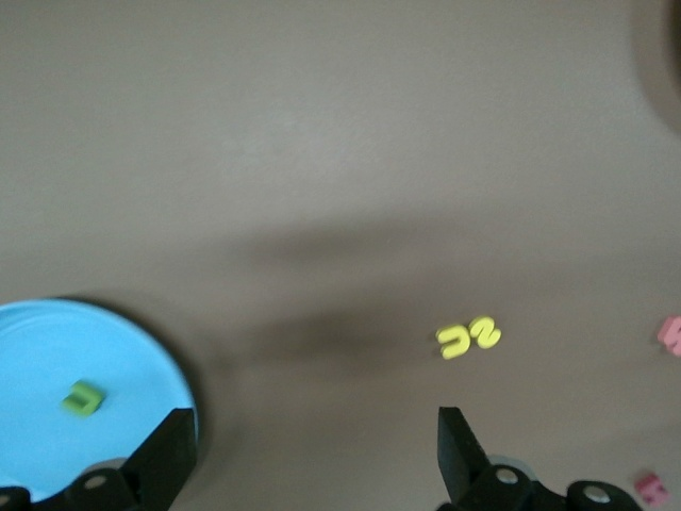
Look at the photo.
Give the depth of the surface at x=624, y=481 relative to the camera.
37.6 centimetres
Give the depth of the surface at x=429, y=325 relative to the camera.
33.5 centimetres
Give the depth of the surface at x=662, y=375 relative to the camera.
36.0 centimetres
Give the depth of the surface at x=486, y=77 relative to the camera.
30.5 centimetres
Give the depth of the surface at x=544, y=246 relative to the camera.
33.2 centimetres
